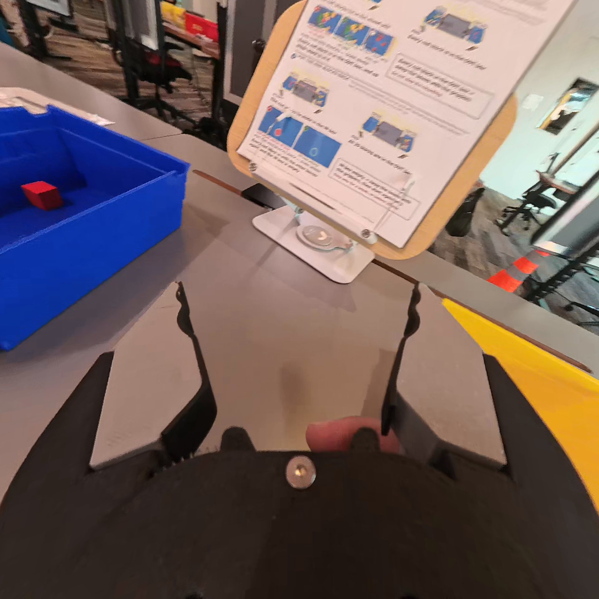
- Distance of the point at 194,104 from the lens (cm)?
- It's roughly 341.3 cm from the lens.
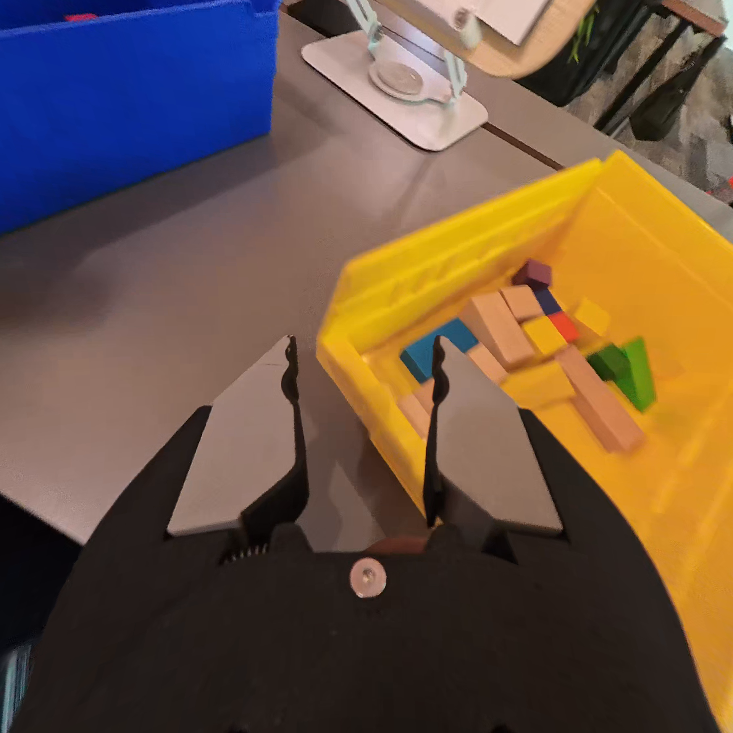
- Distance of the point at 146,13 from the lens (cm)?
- It's roughly 18.5 cm from the lens.
